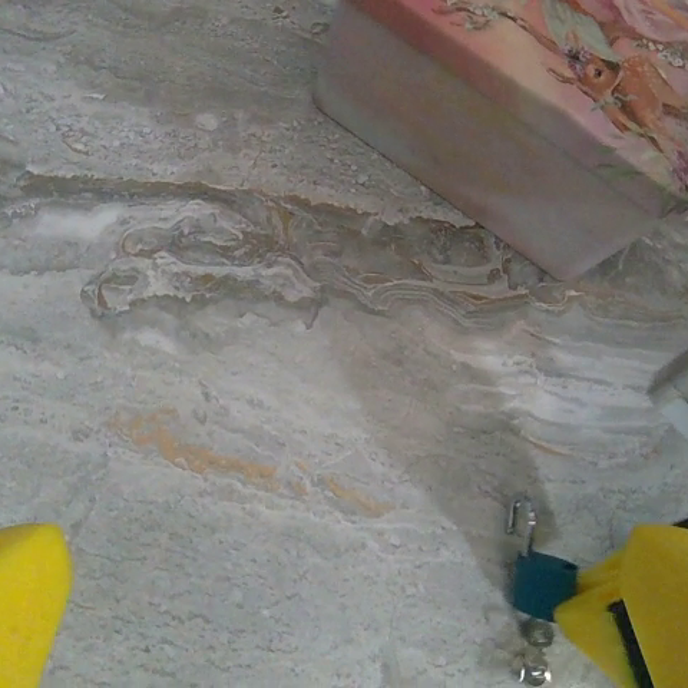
Input: hmm, the padlock at (545, 581)... left of my hand or right? Reply in plain English.
Output: Horizontally, the padlock at (545, 581) is offset from the gripper to the right.
Input: Could you work out how far sideways the hand must move to line up with the box at (574, 122), in centimeters? Reply in plain English.
Output: The TCP must translate sideways to align with the box at (574, 122), by 9.0 centimeters to the right.
Input: Compute the distance along the gripper's forward axis from the finger tips to the padlock at (545, 581). (in centimeters) Reply in plain English.
Output: Looking down the gripper's axis, the fingertips are behind the padlock at (545, 581) by 10.1 centimeters.
Input: What is the forward (approach-axis) distance from the jaw tips to the box at (574, 122), in centimeters? Reply in plain English.
Output: The box at (574, 122) lies ahead of the gripper tips, along the gripper axis, by 16.9 centimeters.
Input: wrist view, fingers at the padlock at (545, 581), up or down? Reply in plain English.
Output: In the camera picture, the jaws need to travel toward the padlock at (545, 581) by going down.
